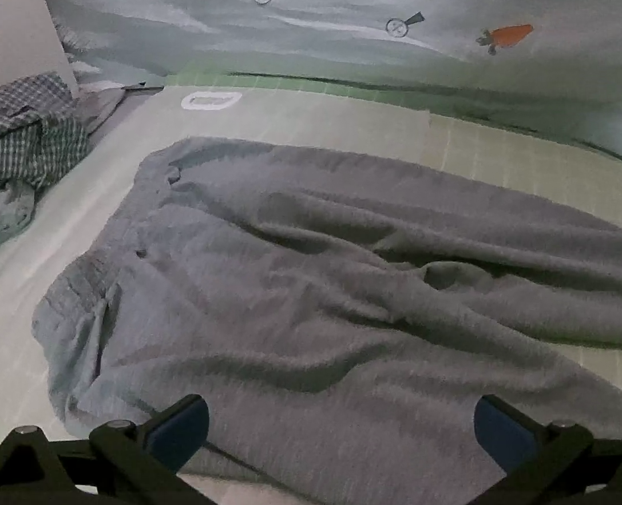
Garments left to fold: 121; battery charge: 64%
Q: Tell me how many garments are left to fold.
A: There are 121 garments left to fold.
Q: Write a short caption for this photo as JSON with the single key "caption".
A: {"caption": "Gray pants laid out on a pale surface in front of a gripper"}
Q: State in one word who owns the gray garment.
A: Unknown
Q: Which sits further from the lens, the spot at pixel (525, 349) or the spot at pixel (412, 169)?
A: spot at pixel (412, 169)
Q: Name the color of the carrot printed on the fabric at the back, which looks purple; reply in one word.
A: Orange
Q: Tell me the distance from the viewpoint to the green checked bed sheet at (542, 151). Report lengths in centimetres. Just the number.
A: 48.0
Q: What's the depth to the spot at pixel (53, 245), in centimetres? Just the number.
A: 39.4
